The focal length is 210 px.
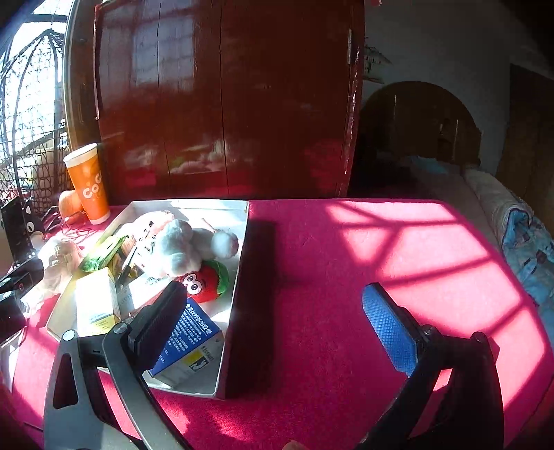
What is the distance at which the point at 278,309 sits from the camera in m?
0.24

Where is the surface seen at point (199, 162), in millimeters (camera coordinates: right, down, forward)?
(-148, -126, 392)

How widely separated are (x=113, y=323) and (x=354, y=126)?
1.571ft

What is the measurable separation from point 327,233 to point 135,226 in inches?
12.75

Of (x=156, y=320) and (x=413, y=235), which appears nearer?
(x=156, y=320)

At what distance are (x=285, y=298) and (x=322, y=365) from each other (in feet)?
0.32

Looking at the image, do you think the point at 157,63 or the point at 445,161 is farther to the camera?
the point at 445,161

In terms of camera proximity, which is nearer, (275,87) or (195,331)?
(195,331)

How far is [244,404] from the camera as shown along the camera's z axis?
14.7 centimetres

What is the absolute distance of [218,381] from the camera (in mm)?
135

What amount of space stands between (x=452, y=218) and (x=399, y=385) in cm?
43.7

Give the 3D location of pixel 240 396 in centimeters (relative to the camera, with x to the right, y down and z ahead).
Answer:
(-3.2, 16.3, 15.4)

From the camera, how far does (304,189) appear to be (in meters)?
0.44

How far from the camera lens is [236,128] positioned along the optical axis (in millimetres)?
359

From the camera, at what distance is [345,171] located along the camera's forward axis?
16.50 inches

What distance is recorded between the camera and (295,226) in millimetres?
372

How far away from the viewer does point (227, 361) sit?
173 mm

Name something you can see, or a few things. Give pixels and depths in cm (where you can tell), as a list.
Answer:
- blue carton [190, 337]: 15.6 cm
- white box [228, 299]
- white plush [180, 247]: 20.5 cm
- red strawberry toy [208, 280]: 22.5 cm
